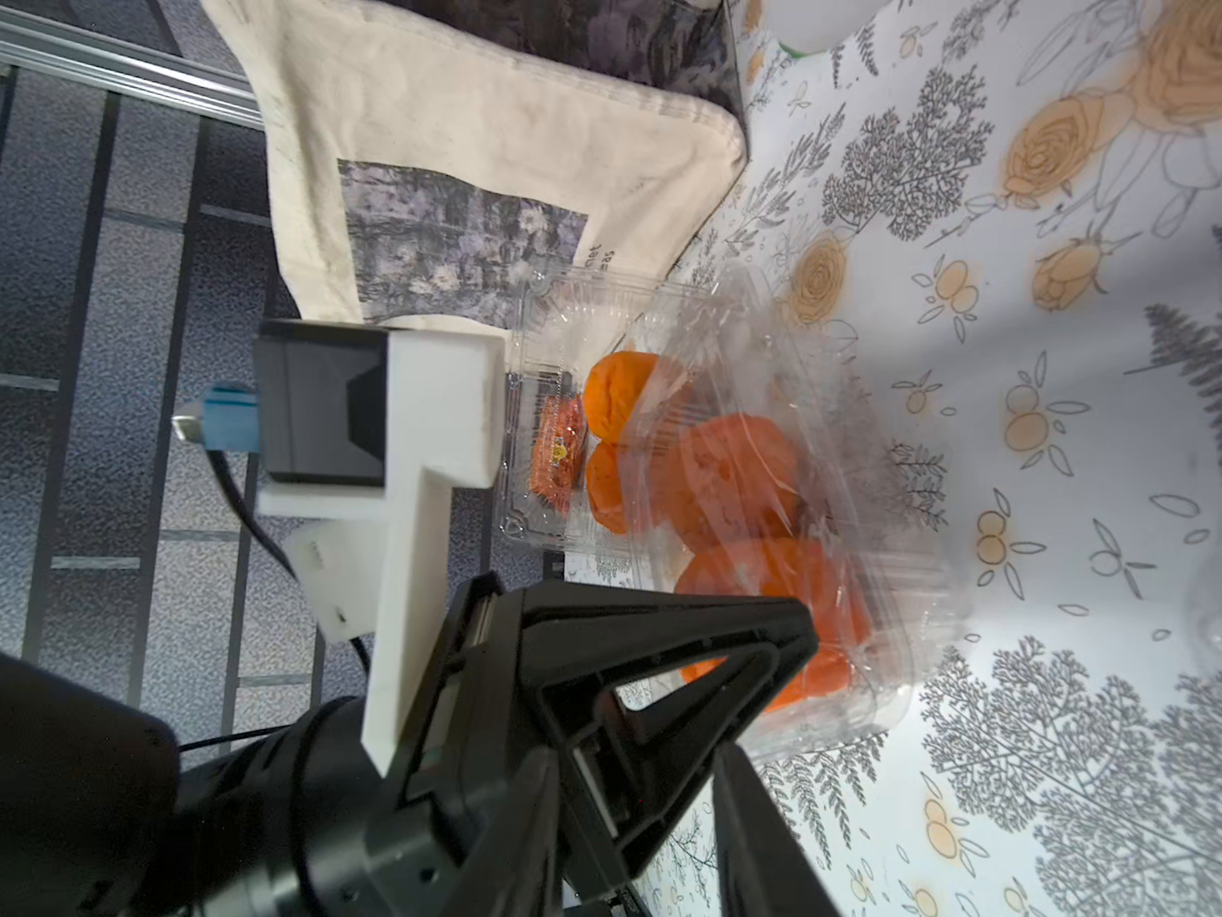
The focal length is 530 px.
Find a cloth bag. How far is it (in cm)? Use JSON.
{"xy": [460, 159], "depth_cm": 34.6}
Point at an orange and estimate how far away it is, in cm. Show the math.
Pixel: (617, 378)
Edges: (592, 430), (631, 351)
Span in the image = √((631 - 592)² + (430 - 351)²) = 88 px
Actual span ≈ 5.3 cm
Distance from the camera = focal length × actual span / span in the image = 530 × 5.3 / 88 = 31.9 cm
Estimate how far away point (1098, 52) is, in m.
0.156
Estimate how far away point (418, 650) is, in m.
0.118
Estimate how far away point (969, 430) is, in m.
0.186
